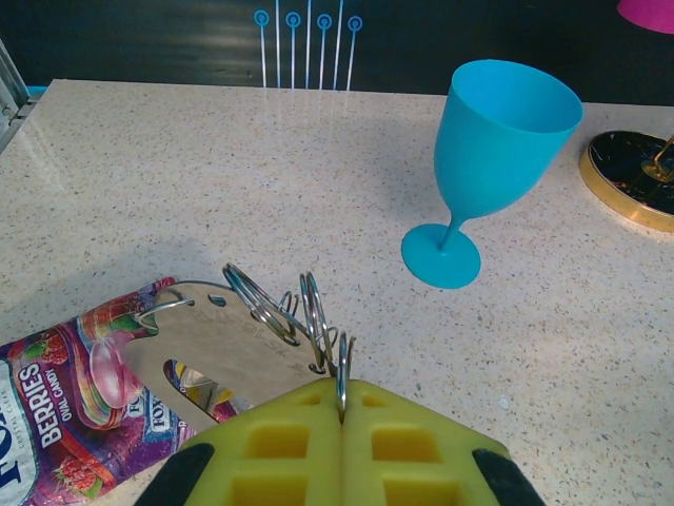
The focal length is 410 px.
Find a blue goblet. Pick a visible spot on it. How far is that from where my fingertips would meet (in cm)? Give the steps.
Where the fingertips would meet: at (342, 403), depth ≈ 9.3 cm
Blue goblet: at (492, 166), depth ≈ 25.4 cm
Ahead = object depth - fingertip depth = 25.4 - 9.3 = 16.1 cm
Right of the fingertips ≈ 9.5 cm
Down from the fingertips ≈ -8.8 cm
Straight-line distance = sqrt(ahead^2 + right^2 + down^2) = sqrt(16.1^2 + 9.5^2 + (-8.8)^2) = 20.7 cm
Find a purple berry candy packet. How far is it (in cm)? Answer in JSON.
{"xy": [58, 396], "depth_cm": 25.0}
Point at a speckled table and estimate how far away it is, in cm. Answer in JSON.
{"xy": [157, 179], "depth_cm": 41.7}
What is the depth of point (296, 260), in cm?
36.8
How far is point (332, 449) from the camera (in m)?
0.063
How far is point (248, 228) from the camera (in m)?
0.387
